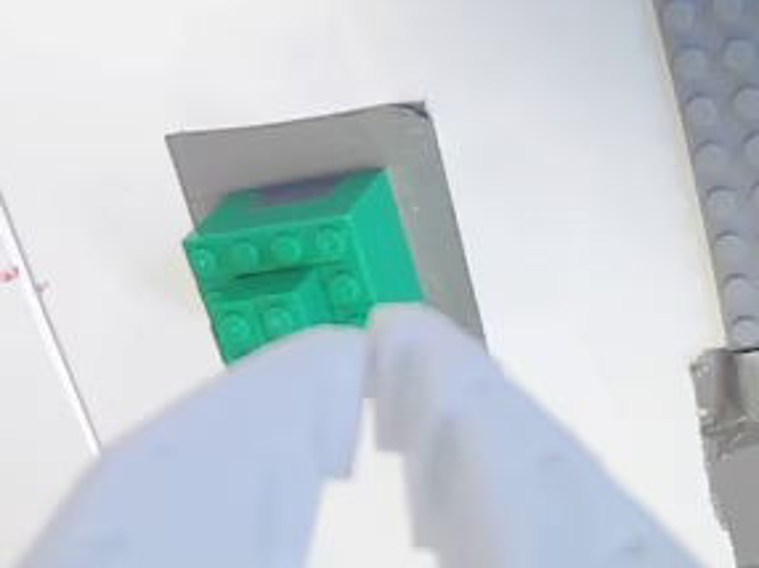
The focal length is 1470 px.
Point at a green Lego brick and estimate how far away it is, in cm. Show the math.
Location: (256, 309)
Opposite edges: (217, 327), (323, 284)
Apparent size = sqrt((323 - 217)^2 + (327 - 284)^2) = 114 px
Actual size: about 1.9 cm
Depth = focal length * actual size / apparent size = 1470 * 1.9 / 114 = 24.5 cm
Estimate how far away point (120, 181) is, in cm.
27.6
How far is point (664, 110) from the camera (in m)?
0.228
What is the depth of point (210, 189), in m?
0.268
